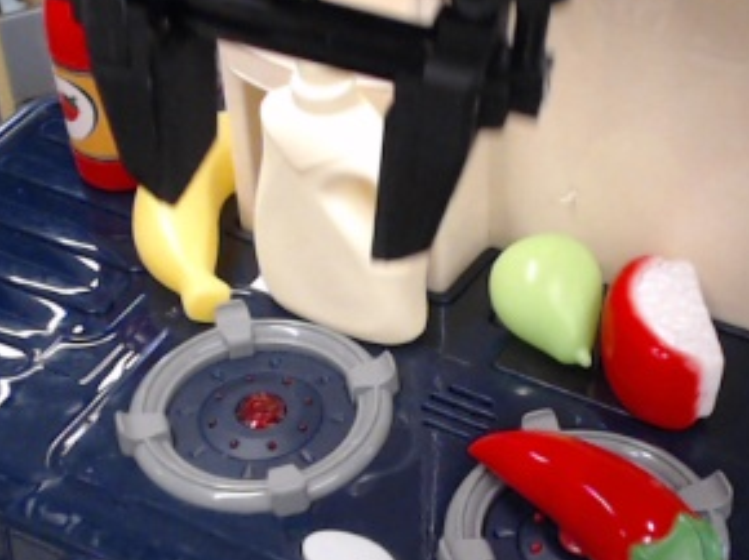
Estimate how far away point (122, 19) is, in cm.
29.7
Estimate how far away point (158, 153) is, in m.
0.324
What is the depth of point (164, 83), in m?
0.315
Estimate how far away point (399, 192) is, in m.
0.311
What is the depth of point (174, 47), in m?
0.315
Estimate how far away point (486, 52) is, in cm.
29.4
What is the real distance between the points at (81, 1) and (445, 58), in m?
0.071
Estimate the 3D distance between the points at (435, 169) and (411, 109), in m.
0.014
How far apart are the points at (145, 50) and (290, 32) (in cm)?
2.8
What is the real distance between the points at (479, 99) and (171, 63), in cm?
6.6
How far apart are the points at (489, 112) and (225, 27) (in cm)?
5.4
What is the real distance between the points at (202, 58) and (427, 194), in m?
0.063
